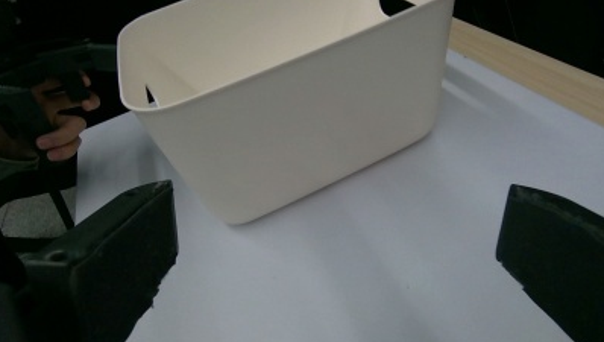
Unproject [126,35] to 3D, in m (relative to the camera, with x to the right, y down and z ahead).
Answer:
(-0.160, -0.124, 0.299)

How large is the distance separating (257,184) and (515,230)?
0.21 m

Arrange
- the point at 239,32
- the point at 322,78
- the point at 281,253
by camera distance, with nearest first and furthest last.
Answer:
1. the point at 322,78
2. the point at 281,253
3. the point at 239,32

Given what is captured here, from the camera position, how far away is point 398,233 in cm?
27.4

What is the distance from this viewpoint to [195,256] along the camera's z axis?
30.1 cm

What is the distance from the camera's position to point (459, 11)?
111.5 cm

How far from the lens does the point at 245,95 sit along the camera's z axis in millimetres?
207

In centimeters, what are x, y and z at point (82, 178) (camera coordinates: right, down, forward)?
(-27.3, 0.9, 40.9)

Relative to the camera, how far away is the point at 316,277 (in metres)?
0.26

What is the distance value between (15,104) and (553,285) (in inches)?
12.00

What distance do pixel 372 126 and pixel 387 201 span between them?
0.07 meters

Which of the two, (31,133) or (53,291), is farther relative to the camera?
(31,133)

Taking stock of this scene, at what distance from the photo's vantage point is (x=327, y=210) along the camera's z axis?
305 millimetres

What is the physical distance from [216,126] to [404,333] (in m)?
0.19

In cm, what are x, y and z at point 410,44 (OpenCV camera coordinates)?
(7.9, -9.1, 23.7)

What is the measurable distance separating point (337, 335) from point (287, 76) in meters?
0.18

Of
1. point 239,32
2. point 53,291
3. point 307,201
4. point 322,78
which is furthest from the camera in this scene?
point 239,32

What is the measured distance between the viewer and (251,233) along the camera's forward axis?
30.5 cm

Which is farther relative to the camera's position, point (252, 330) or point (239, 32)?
point (239, 32)

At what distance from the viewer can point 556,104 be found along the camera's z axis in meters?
0.33

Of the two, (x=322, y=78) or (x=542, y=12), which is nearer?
(x=322, y=78)

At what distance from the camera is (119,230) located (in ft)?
0.21

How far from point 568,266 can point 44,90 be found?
0.43 meters
